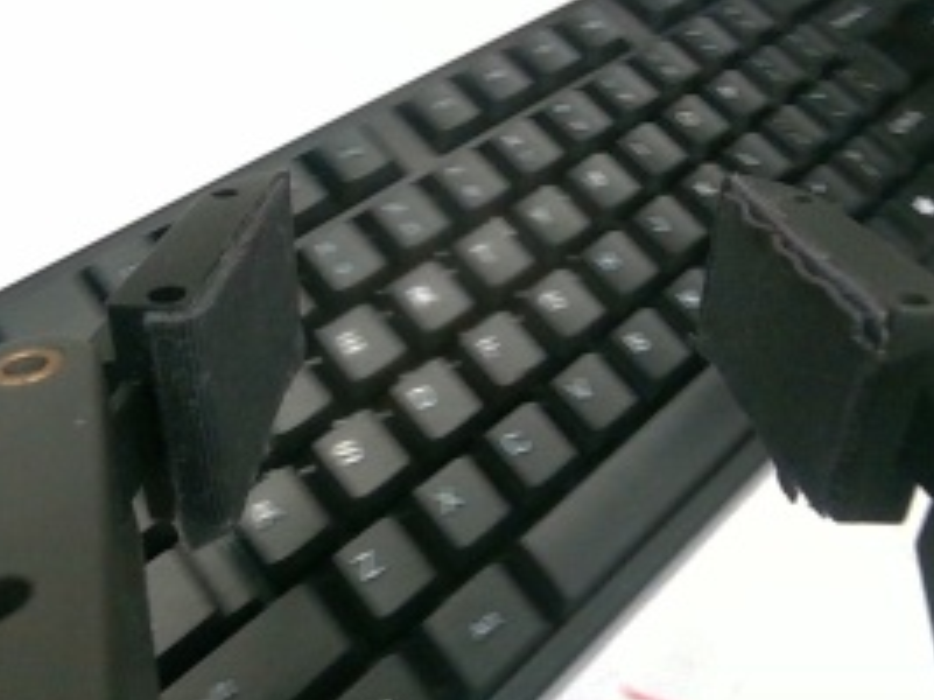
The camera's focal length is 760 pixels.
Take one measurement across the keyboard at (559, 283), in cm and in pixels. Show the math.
True span ≈ 13.1 cm
Edge pixels: (449, 65), (690, 539)
Span in pixels = √((690 − 449)² + (539 − 65)²) = 532 px
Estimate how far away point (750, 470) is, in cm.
16.6
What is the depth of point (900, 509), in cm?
8.3
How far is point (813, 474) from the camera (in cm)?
8.6
